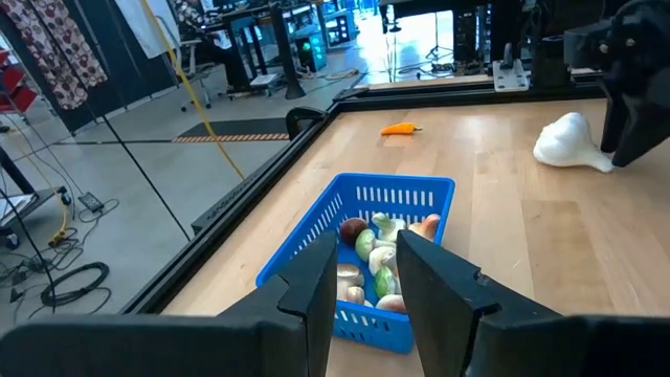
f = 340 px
Please identify whether the orange pepper at (403, 129) or the blue basket at (359, 195) is farther from the gripper's fingertips.
A. the blue basket
B. the orange pepper
B
Right or left — which way should the gripper go to line up with the garlic bulb at (563, 148)?
A. right
B. left
A
Looking at the garlic bulb at (563, 148), would the orange pepper at (403, 129) have to come closer to the camera or go farther from it to end up there?
A. farther
B. closer
B
